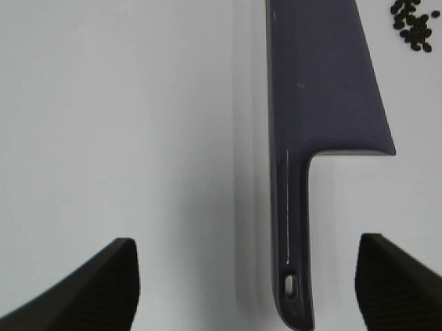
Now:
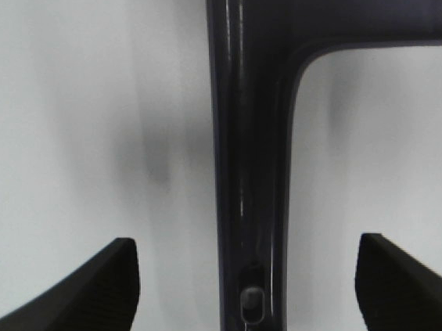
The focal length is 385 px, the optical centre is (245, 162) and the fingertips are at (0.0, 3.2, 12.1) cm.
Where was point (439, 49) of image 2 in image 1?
[363, 159]
